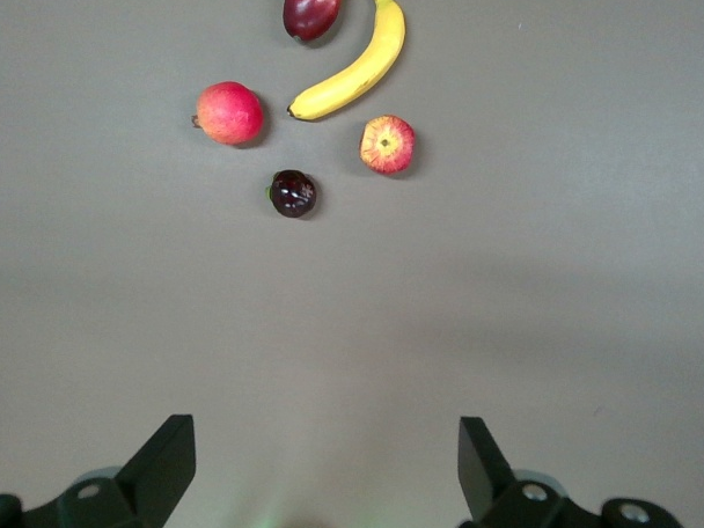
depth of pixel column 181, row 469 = 141 mm
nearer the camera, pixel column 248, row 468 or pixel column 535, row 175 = pixel column 535, row 175
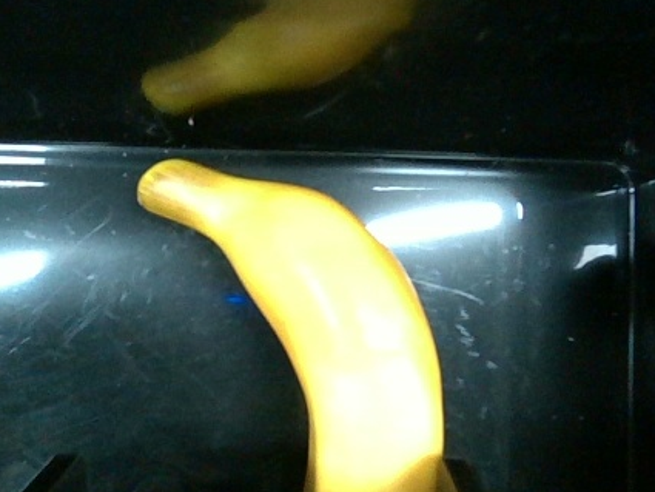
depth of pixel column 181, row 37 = 113 mm
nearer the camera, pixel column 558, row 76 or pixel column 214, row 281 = pixel column 558, row 76
